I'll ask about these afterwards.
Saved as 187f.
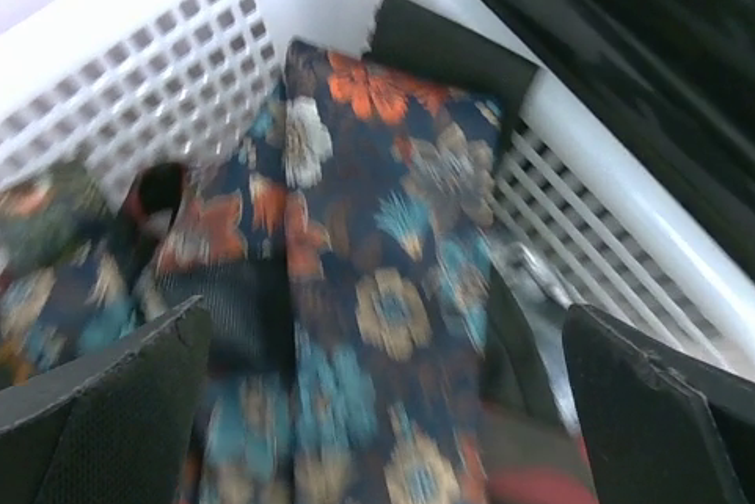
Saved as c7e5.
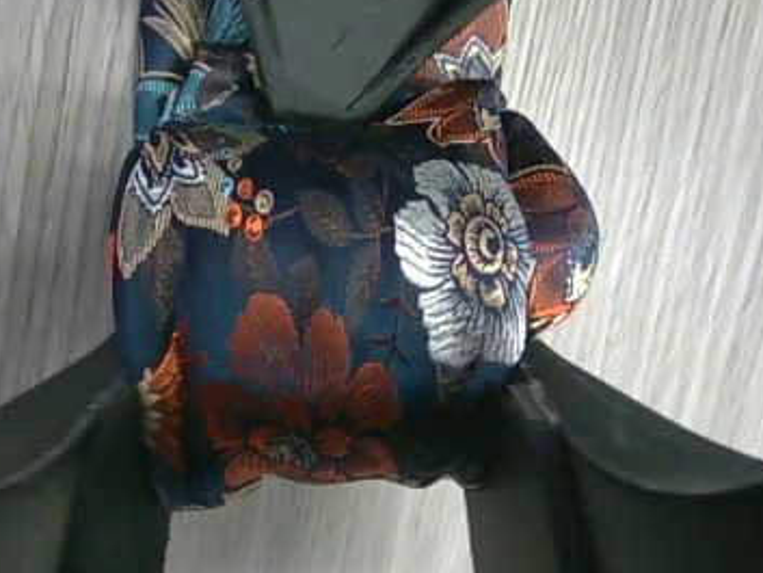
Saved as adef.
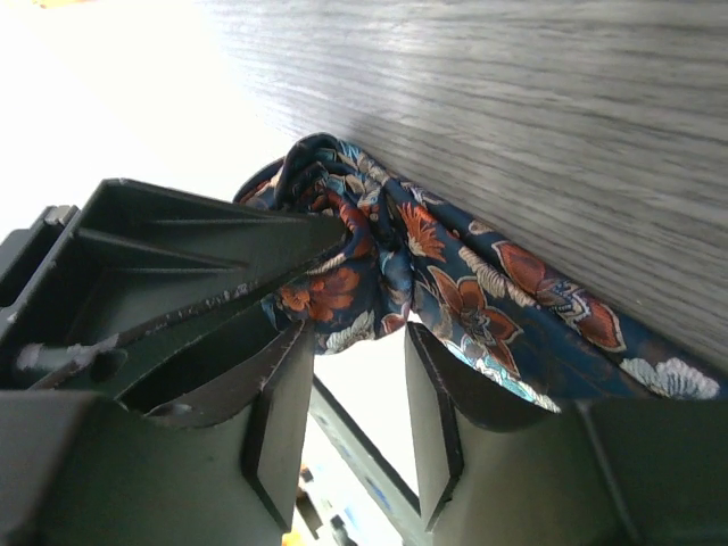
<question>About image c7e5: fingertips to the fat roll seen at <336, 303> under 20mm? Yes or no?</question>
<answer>No.</answer>
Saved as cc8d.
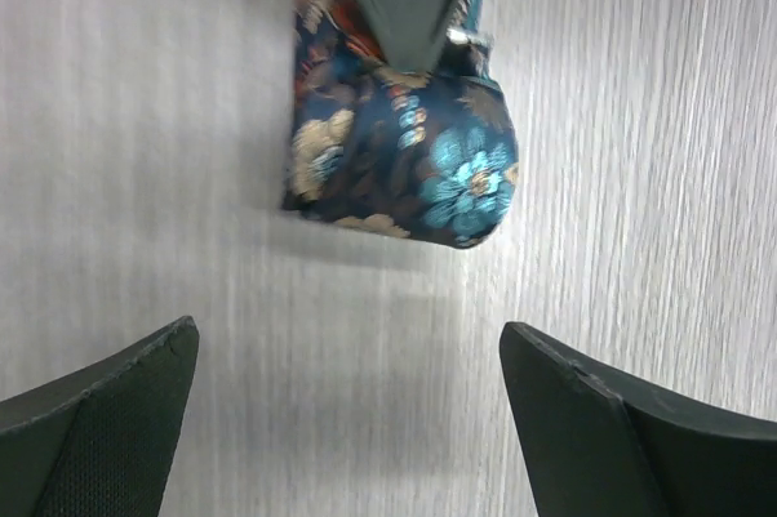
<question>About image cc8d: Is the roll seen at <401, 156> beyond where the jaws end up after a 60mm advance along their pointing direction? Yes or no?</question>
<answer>No.</answer>
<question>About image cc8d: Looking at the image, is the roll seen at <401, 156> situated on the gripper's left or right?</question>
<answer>That's right.</answer>
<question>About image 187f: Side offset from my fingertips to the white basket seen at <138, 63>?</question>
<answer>93mm left or so.</answer>
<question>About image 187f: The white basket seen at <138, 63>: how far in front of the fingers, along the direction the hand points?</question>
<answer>Estimated 111mm.</answer>
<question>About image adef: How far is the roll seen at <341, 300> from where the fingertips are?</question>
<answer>Approximately 10mm.</answer>
